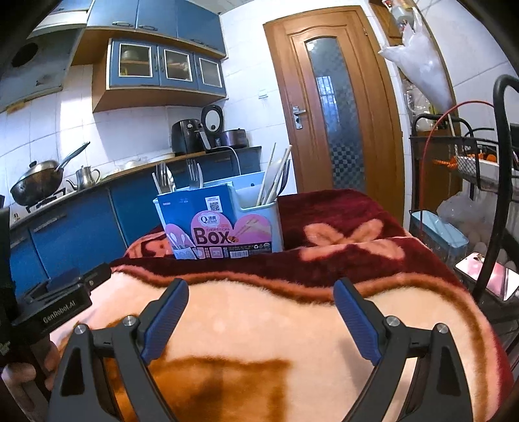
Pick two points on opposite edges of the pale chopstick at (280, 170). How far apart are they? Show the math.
Physical span: about 8.7 cm
Opposite edges: (268, 203), (291, 145)
Span in pixels = sqrt((291 - 268)^2 + (203 - 145)^2) = 62 px
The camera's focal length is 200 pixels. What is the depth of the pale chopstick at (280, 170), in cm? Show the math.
Distance from the camera = focal length * physical span / span in pixels = 200 * 8.7 / 62 = 28.1 cm
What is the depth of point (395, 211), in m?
1.258
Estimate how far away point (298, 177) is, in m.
1.523
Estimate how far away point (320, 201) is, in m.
0.468
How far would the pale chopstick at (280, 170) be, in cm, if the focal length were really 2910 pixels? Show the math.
Distance from the camera = focal length * physical span / span in pixels = 2910 * 8.7 / 62 = 408.3 cm
